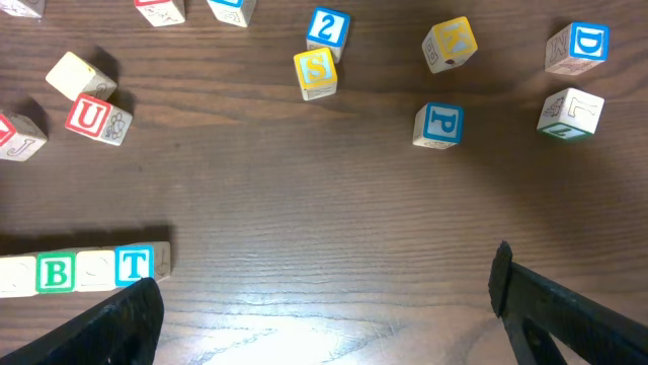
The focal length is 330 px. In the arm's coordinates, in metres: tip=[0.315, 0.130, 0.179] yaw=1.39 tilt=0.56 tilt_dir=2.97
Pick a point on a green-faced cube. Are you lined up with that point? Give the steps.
Green-faced cube: at (572, 107)
Going straight down, the gripper lands at: (322, 251)
Gap right in the image ≈ 0.199 m
Gap up in the image ≈ 0.116 m
Image right, in the arm's axes = (cos(yaw), sin(yaw)) = (cos(1.39), sin(1.39)) = (0.180, 0.984)
Image up, in the arm's axes = (-sin(yaw), cos(yaw)) = (-0.984, 0.180)
Move = gap right · image right + gap up · image up = 0.199 · (0.180, 0.984) + 0.116 · (-0.984, 0.180) = (-0.078, 0.217) m
Target = tip + move = (0.315, 0.130) + (-0.078, 0.217) = (0.237, 0.347) m
Length of the move = √((-0.078)² + 0.217²) = 0.231 m
Lined up (within 0.02 m)? 0.231 ≥ 0.02, so no
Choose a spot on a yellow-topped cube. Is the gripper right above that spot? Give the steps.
Yellow-topped cube: at (314, 61)
Going straight down, the gripper lands at: (322, 251)
Gap right in the image ≈ -0.007 m
Gap up in the image ≈ 0.151 m
Image right, in the arm's axes = (cos(yaw), sin(yaw)) = (cos(1.39), sin(1.39)) = (0.180, 0.984)
Image up, in the arm's axes = (-sin(yaw), cos(yaw)) = (-0.984, 0.180)
Move = gap right · image right + gap up · image up = -0.007 · (0.180, 0.984) + 0.151 · (-0.984, 0.180) = (-0.150, 0.020) m
Target = tip + move = (0.315, 0.130) + (-0.150, 0.020) = (0.165, 0.150) m
Length of the move = √((-0.150)² + 0.020²) = 0.151 m
Lined up (within 0.02 m)? 0.151 ≥ 0.02, so no
